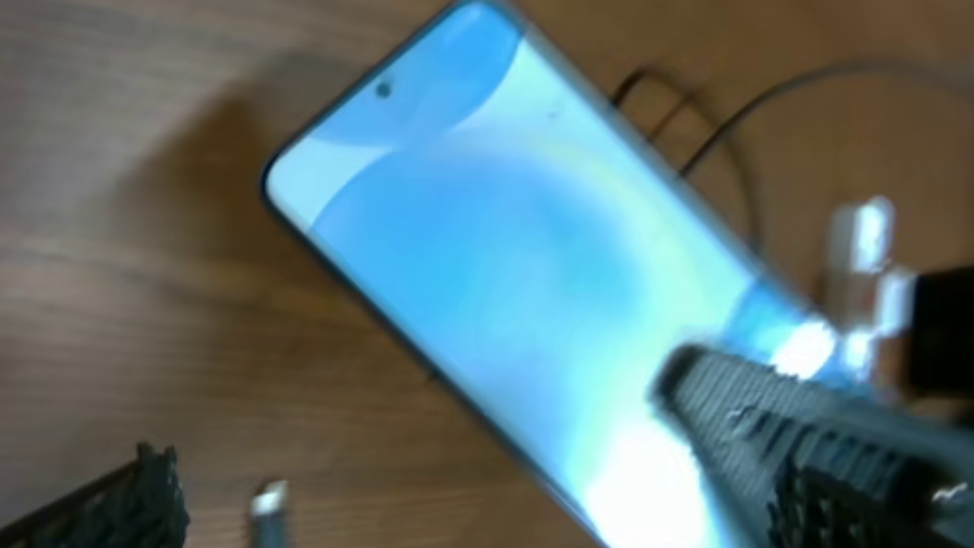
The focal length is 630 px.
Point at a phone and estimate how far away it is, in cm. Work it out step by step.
Position in the image: (481, 199)
Endpoints: (471, 405), (688, 190)
Size in pixels = sqrt((688 - 471)^2 + (405 - 190)^2) = 305 px
Actual size: about 7.6 cm
Distance = focal length * actual size / size in pixels = 630 * 7.6 / 305 = 15.7 cm
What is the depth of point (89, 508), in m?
0.074
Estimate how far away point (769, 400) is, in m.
0.146
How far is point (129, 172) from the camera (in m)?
0.191
